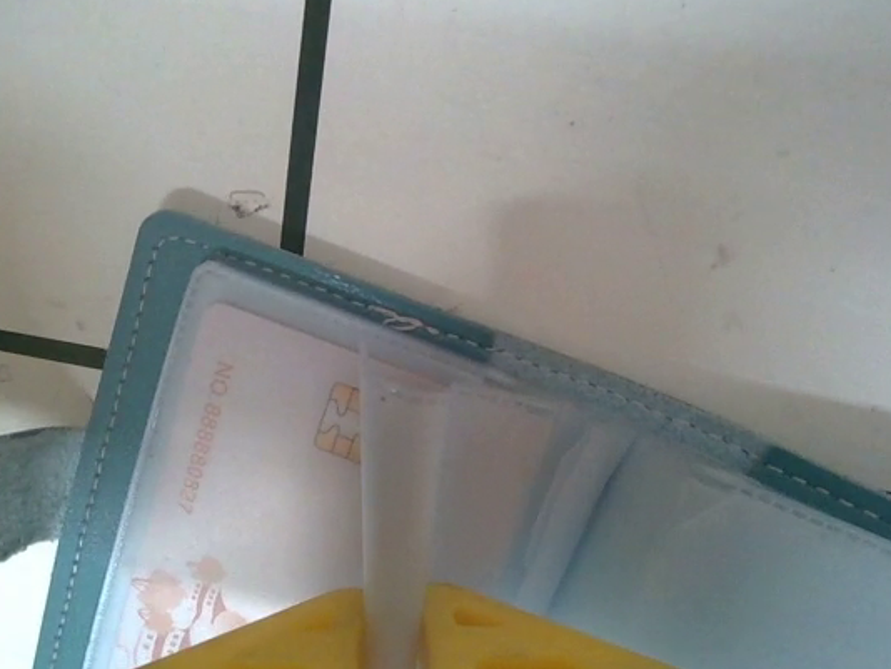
Q: What lateral correction lines the TCP up with the card holder @ (614,509)?
A: Right by 3.3 centimetres.
Q: how far ahead of the gripper tips is the card holder @ (614,509) along its axis
A: About 1.2 centimetres.
